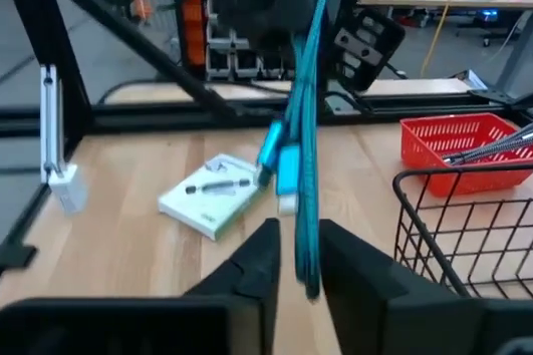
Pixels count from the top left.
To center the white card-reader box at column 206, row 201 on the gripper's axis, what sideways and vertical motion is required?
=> Move 0.078 m left and 0.099 m down.
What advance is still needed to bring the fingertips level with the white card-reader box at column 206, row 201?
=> Looks like 0.238 m.
